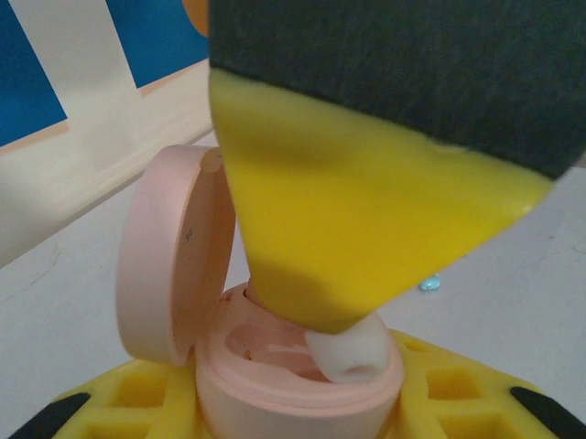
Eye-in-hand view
Relative to the camera, pixel (x=15, y=282) sits at a depth of 43.6 centimeters.
The distance between the lens and the open pink charging case seen at (x=293, y=389) is 5.4 centimeters.
Measured point to point, the open pink charging case seen at (x=293, y=389) and pixel (x=281, y=80) are 4.3 centimeters apart.
In camera coordinates, pixel (x=19, y=148) has a depth of 46.4 centimeters.
Relative to the camera, pixel (x=72, y=219) is deeper than pixel (x=281, y=80) by 51.0 centimeters.
The range from the camera to pixel (x=466, y=15) is 3.2 centimeters.
Pixel (x=540, y=313) has a depth from the camera of 33.6 centimeters.
